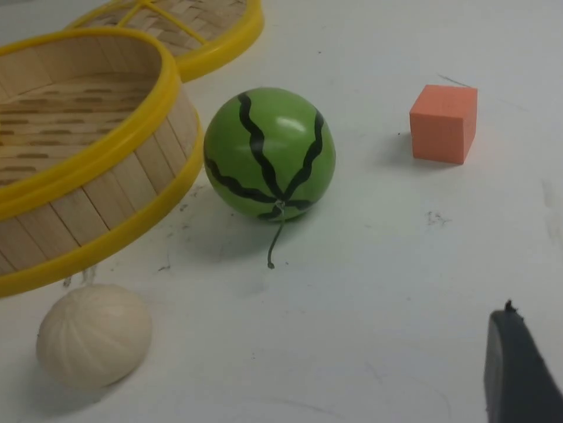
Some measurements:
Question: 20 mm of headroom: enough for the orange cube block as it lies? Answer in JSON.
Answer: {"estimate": false}

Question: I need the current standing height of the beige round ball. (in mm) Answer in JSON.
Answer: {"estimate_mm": 44}

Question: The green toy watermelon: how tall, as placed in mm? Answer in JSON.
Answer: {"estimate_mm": 77}

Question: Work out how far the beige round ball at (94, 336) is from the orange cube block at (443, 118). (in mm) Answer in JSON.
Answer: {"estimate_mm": 223}

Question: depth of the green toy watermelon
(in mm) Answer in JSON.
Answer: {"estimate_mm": 284}

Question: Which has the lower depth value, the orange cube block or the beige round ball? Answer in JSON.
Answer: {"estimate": "beige round ball"}

